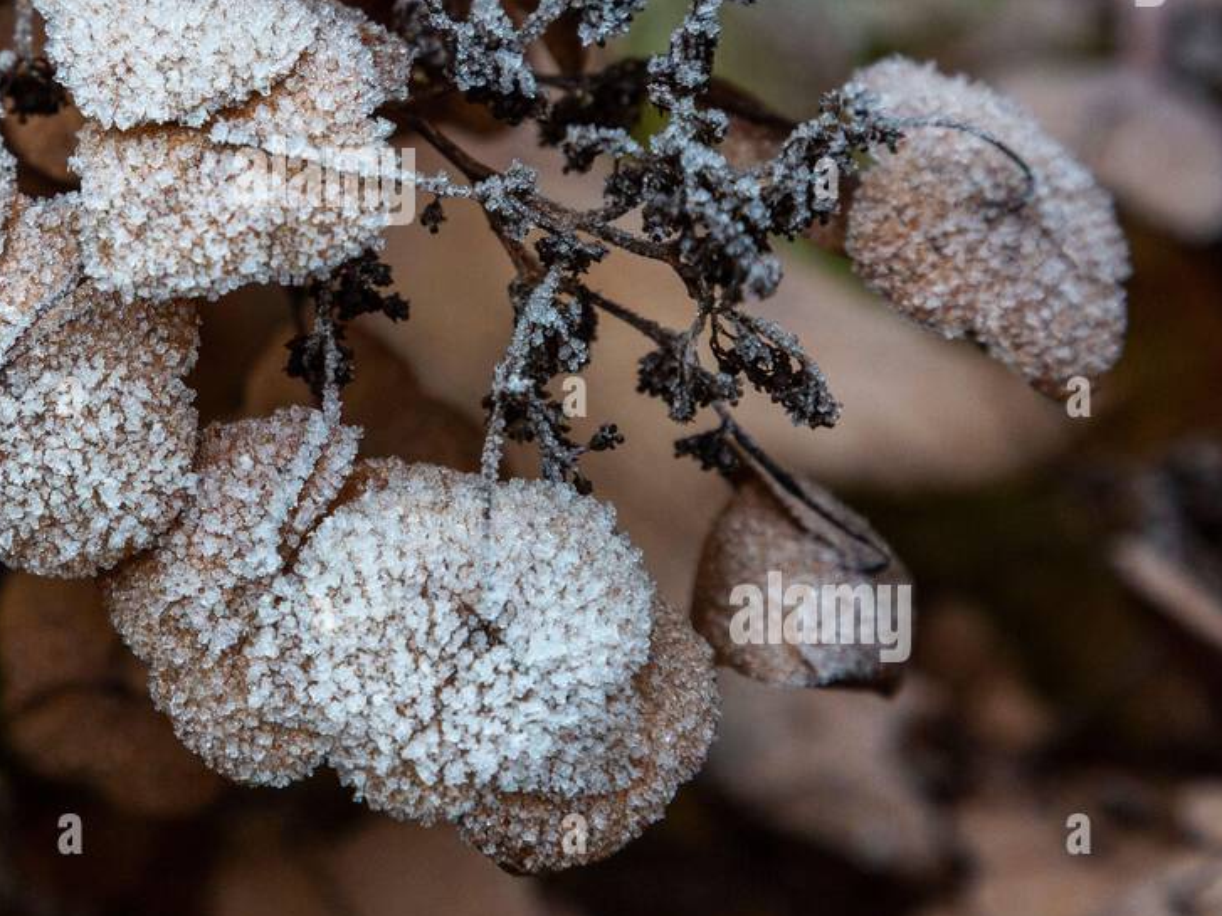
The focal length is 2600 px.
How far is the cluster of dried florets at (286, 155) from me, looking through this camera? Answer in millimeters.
108mm
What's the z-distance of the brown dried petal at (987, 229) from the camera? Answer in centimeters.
11.7cm
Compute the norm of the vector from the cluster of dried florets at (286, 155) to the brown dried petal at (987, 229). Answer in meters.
0.033m
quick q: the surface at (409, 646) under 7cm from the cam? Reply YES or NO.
NO
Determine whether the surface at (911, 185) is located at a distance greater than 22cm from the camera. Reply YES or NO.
NO
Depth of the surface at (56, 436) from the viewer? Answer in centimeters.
11.1cm
